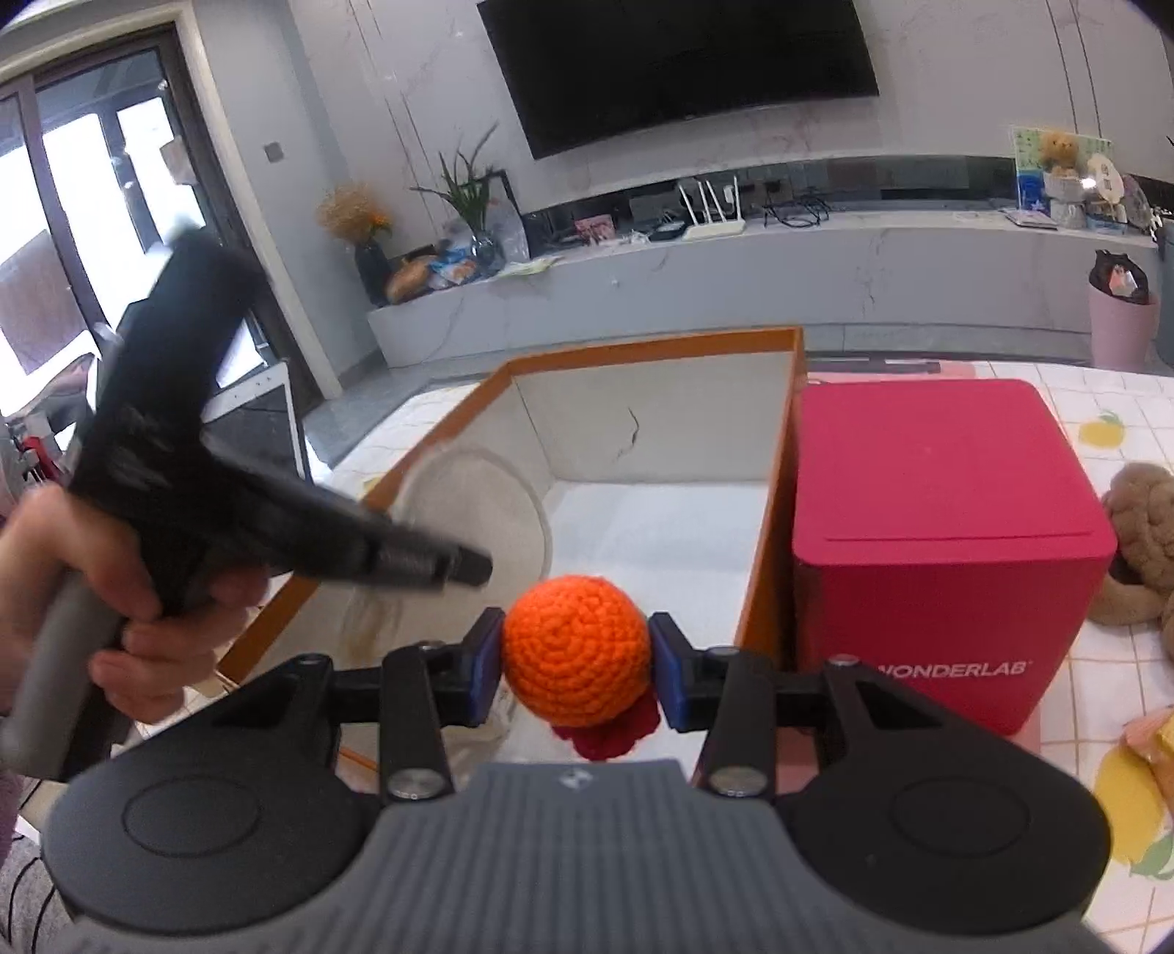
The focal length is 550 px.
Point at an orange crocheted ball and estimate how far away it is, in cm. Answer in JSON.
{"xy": [577, 650], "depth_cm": 11.2}
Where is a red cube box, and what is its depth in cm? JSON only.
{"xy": [940, 529], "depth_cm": 15.5}
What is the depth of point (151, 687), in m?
0.13
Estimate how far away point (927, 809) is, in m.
0.04
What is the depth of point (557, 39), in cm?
133.1
